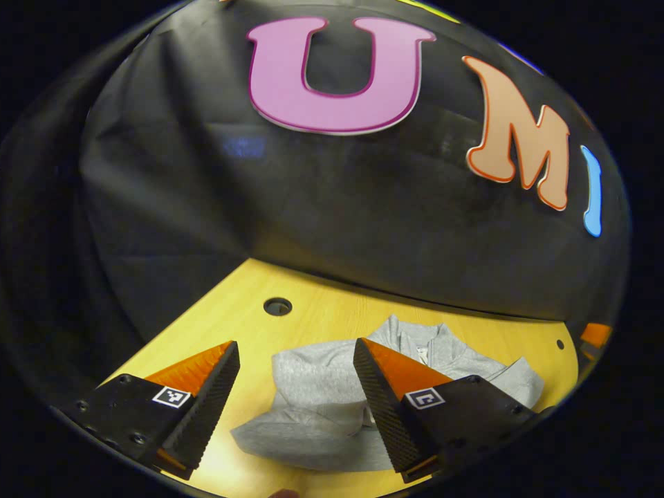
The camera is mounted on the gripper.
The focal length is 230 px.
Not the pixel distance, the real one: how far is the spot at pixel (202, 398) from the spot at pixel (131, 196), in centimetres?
Close to 46.8 cm.

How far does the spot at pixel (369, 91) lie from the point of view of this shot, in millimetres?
That's 223 mm.

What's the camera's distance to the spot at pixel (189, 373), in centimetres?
About 8.2 cm from the camera.

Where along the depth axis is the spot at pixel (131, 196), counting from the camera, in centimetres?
Approximately 30.1 cm.

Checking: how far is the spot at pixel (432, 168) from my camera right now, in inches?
It's 11.1 in away.

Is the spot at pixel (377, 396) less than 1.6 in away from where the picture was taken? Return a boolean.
false

